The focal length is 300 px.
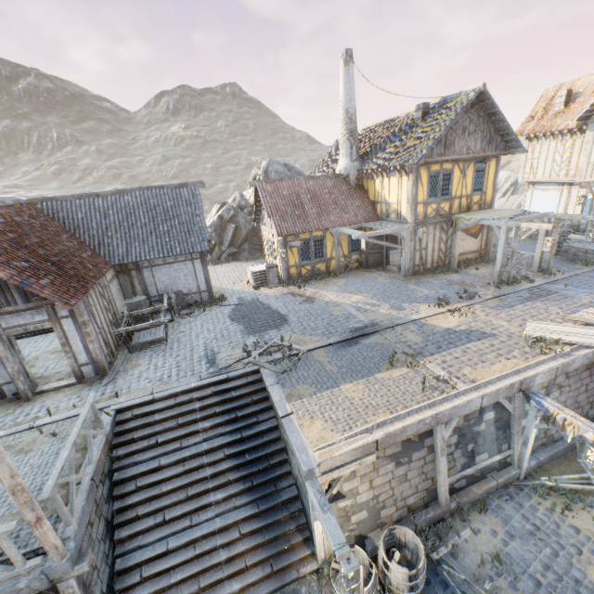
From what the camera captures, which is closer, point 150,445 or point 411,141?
point 150,445

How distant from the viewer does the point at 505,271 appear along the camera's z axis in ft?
52.8

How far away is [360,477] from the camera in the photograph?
283 inches

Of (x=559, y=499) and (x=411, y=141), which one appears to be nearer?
(x=559, y=499)

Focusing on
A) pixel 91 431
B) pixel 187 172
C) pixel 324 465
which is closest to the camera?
pixel 324 465

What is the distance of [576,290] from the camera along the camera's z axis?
517 inches

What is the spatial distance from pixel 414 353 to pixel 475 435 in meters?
2.70

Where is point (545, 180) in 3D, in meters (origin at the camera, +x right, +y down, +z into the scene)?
(16.71, -7.84, 19.98)

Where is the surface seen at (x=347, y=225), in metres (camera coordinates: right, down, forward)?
(3.00, -4.21, 17.59)

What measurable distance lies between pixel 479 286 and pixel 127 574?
16541 millimetres

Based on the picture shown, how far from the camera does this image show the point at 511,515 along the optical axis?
318 inches

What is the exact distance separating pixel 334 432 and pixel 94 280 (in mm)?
9684

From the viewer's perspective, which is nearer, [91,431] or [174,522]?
[91,431]

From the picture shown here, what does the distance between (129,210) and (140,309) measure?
4.93 metres

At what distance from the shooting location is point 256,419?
29.6 ft

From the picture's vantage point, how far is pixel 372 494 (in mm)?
7398

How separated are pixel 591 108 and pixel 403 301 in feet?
48.9

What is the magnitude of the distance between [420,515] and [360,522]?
1815 mm

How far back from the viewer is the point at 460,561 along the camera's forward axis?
23.8 ft

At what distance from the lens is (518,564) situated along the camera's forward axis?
279 inches

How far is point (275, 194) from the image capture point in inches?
678

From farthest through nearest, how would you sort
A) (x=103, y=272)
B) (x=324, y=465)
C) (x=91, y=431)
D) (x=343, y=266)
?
1. (x=343, y=266)
2. (x=103, y=272)
3. (x=91, y=431)
4. (x=324, y=465)

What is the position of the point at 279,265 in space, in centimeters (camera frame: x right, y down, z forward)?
(-102, -184, 1759)
